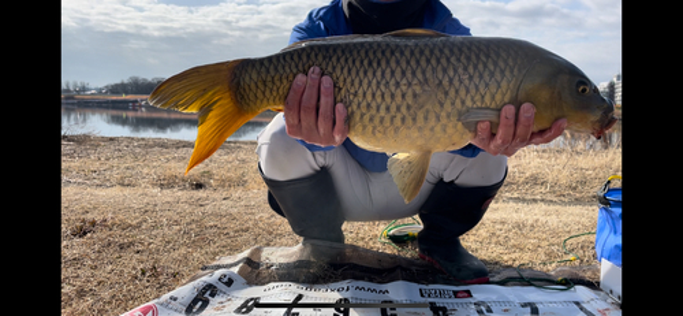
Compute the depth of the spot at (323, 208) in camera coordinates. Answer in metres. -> 1.45 m
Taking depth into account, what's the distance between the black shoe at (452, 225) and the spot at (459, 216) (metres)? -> 0.03 m
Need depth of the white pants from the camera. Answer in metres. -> 1.51 m
